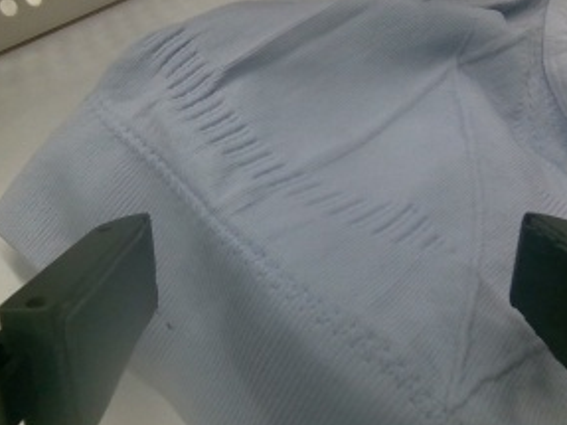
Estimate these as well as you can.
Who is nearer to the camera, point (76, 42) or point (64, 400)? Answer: point (64, 400)
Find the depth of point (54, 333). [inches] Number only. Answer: 2.4
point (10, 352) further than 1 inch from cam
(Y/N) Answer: Y
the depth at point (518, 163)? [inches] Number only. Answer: 5.8
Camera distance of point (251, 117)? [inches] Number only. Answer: 5.6
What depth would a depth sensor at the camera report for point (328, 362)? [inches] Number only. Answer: 3.8
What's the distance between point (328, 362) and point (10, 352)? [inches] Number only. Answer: 2.4
